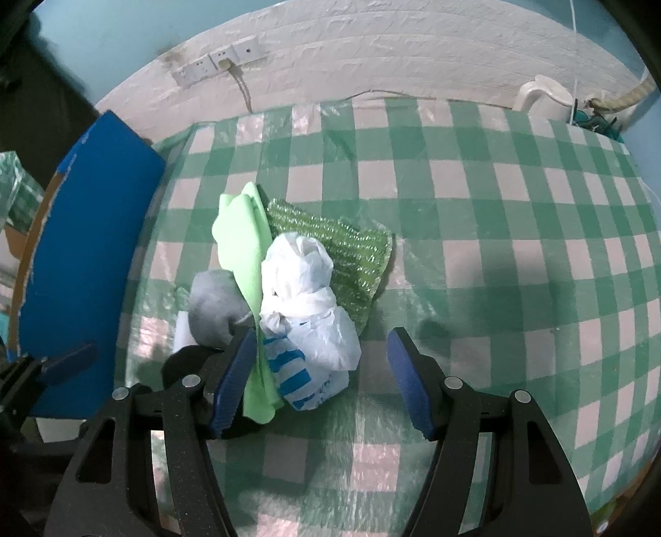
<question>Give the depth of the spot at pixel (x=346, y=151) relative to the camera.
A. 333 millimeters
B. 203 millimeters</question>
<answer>B</answer>
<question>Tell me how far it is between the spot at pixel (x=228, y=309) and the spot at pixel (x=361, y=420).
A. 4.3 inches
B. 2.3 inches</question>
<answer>A</answer>
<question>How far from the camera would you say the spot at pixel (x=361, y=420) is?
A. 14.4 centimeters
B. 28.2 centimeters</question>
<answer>A</answer>
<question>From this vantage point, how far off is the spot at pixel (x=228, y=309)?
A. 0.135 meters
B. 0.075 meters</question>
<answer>A</answer>
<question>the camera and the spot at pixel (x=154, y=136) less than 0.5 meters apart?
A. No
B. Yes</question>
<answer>A</answer>
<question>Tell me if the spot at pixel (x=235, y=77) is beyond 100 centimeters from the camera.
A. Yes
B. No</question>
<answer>B</answer>
